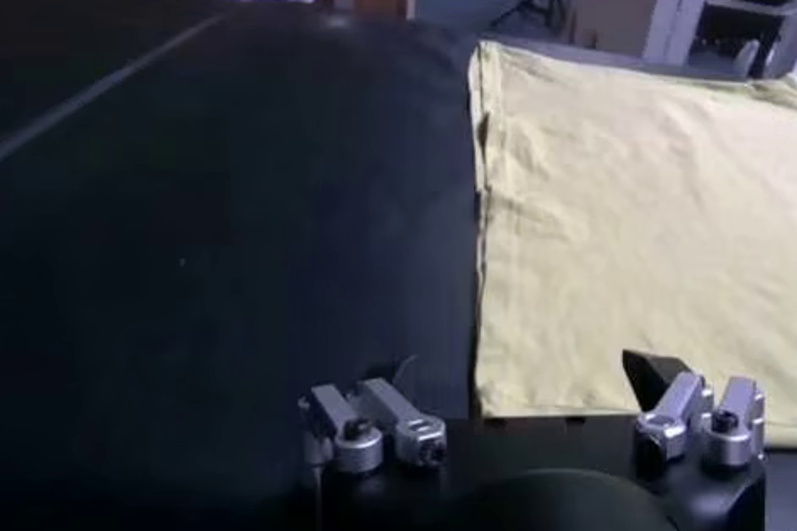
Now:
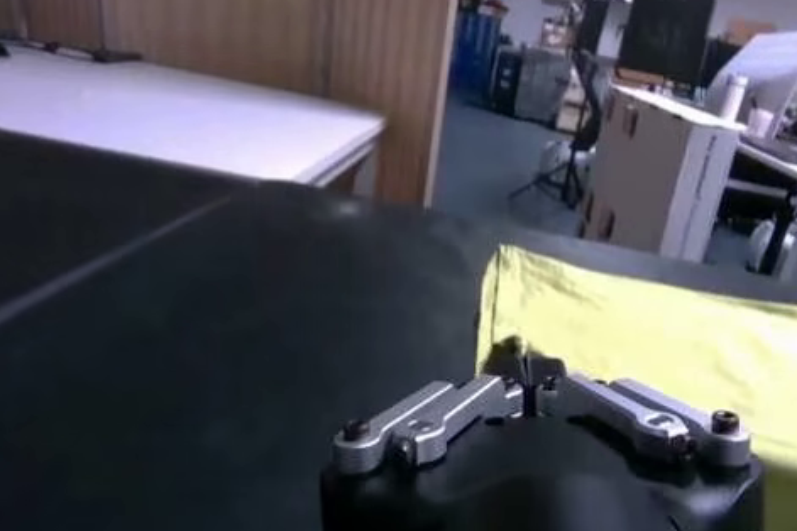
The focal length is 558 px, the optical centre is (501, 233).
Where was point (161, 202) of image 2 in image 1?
[162, 19]
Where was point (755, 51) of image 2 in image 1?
out of view
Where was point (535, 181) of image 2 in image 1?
[517, 7]
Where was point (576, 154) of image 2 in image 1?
out of view
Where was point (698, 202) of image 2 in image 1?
[679, 14]
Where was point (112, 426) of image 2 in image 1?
[189, 184]
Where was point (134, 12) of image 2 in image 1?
out of view
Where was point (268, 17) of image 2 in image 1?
out of view
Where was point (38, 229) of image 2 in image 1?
[60, 44]
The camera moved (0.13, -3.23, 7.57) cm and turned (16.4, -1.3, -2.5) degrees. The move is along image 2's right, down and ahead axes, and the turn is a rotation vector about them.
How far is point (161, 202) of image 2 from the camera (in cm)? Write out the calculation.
Match in image 1: (162, 19)
Lens distortion: small
Corrected for the turn = (162, 19) rotated by (-16.4, 1.3, 2.5) degrees = (206, 177)
Shift in x = 206 − 161 = 45 px
Pixels from centre = 206 − 501 = -295 px
Depth = (focal length × move right − pixels from centre × move ahead) ÷ shift = (558 × 0.13 − (-295) × 7.57) ÷ 45 = (72.54 − (-2233.15)) ÷ 45 = 2305.69 ÷ 45 = 51.2 cm
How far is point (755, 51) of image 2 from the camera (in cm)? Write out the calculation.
Match in image 1: out of view, so can't triangulate
Estimated depth ≈ 277.1 cm
